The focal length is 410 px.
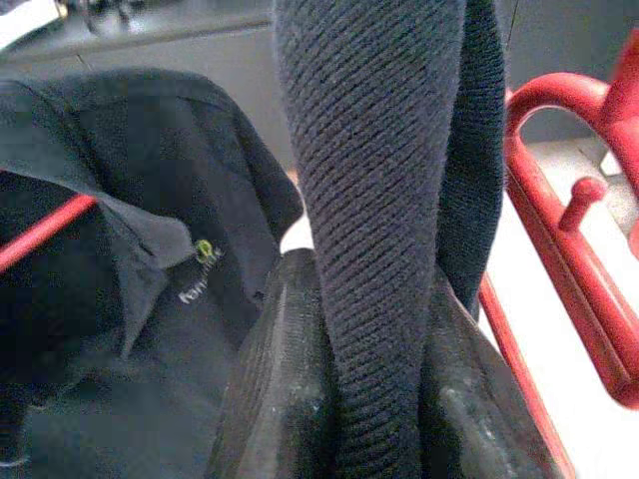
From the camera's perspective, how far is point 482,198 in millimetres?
91

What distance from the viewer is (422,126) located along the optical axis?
56 millimetres

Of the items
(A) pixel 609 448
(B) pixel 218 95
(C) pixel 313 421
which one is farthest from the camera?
(A) pixel 609 448

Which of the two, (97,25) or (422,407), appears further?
(97,25)

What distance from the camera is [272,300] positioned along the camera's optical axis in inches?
2.73

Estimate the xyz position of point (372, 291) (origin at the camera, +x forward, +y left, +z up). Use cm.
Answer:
(5.7, -0.7, -0.7)

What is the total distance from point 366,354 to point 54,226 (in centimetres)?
23.4

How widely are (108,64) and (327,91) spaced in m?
0.869

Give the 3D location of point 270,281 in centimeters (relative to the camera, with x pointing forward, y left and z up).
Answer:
(7.6, 1.0, -0.8)

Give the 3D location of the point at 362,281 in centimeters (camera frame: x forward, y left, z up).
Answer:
(5.7, -0.6, -0.6)

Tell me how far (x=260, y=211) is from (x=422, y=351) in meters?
0.307

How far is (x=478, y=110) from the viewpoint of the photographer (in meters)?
0.082

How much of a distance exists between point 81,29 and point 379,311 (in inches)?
35.80

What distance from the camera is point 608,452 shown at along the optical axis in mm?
705

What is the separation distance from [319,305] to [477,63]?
0.056 m

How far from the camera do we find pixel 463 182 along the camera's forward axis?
0.295 feet

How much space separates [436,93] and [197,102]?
254 mm

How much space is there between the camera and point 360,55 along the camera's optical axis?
0.055m

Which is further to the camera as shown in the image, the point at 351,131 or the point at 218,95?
the point at 218,95

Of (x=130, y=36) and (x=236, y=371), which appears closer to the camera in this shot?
(x=236, y=371)

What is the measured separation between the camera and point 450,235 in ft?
0.312

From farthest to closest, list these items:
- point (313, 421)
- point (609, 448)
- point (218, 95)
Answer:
point (609, 448) > point (218, 95) > point (313, 421)

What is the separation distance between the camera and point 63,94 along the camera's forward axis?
0.728 feet
